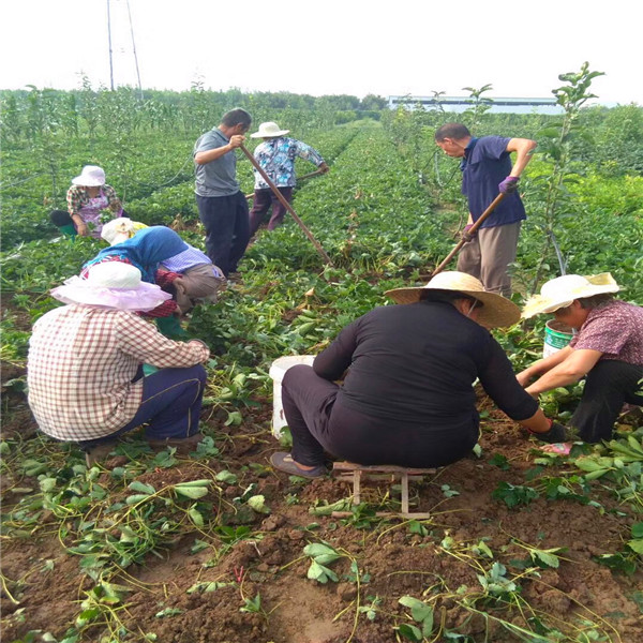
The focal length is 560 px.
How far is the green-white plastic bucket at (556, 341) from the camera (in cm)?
371.7
